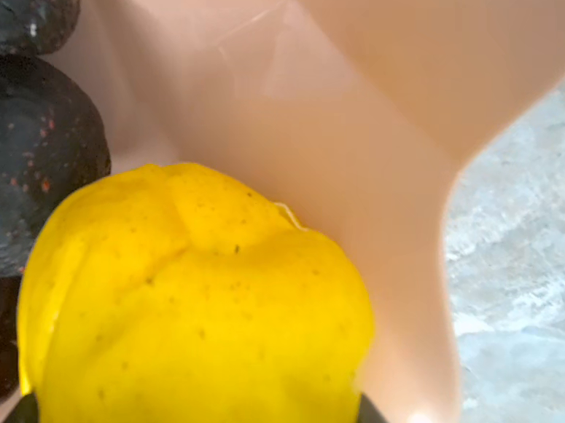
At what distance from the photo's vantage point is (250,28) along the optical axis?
0.120m

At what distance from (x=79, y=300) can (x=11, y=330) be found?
5.5 centimetres

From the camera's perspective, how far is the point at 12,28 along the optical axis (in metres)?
0.083

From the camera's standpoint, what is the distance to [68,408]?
0.078m

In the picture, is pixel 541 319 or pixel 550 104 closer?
pixel 550 104

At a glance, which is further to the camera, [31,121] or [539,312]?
[539,312]

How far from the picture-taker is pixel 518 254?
0.192m

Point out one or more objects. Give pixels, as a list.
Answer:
- lemon (197,310)

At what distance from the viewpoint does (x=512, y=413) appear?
23.4 cm

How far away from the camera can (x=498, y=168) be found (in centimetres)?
17.3

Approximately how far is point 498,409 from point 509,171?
105mm

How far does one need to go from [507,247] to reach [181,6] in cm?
13.8

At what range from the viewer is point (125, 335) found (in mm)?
78

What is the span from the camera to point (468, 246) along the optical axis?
0.188 meters

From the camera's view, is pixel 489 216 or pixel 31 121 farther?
pixel 489 216

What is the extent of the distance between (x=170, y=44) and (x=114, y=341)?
0.076m

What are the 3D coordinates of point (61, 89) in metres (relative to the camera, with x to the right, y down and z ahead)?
(-0.051, -0.026, 0.103)

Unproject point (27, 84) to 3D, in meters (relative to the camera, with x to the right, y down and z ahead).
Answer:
(-0.056, -0.026, 0.097)
